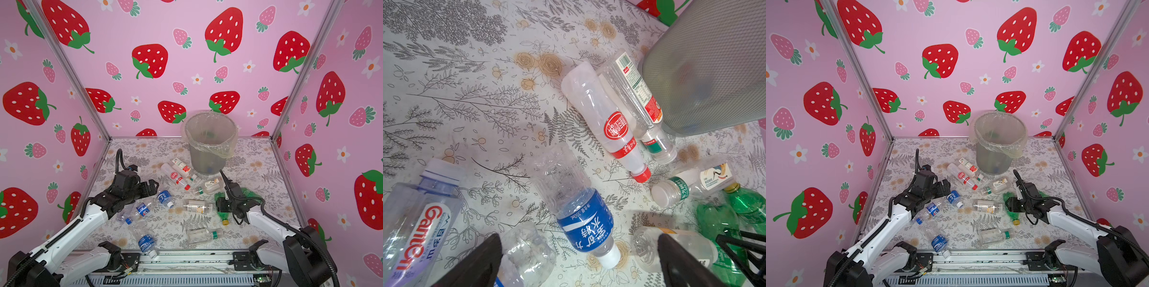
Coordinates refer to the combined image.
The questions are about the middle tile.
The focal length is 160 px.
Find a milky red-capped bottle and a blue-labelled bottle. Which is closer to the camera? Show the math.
Milky red-capped bottle: pixel (606, 119), depth ≈ 23.6 cm
Blue-labelled bottle: pixel (582, 216), depth ≈ 18.3 cm
Comparison: 18.3 < 23.6
Closer: blue-labelled bottle
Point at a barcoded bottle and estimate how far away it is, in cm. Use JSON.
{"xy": [636, 91], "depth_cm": 25.1}
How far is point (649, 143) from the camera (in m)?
0.297
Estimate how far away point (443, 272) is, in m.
0.174
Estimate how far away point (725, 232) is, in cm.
29.5
